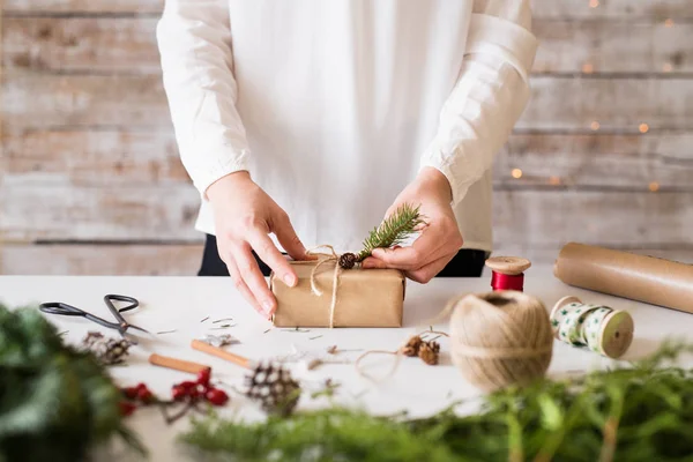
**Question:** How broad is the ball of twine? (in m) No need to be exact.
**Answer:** About 0.1 metres.

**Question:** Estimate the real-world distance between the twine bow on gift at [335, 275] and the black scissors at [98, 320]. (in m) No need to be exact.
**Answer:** The distance is about 0.3 metres.

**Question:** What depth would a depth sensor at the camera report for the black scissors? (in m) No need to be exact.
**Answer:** Approximately 1.2 metres.

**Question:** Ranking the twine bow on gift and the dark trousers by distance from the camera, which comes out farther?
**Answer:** Probably the dark trousers.

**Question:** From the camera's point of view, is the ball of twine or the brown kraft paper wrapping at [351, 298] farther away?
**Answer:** The brown kraft paper wrapping.

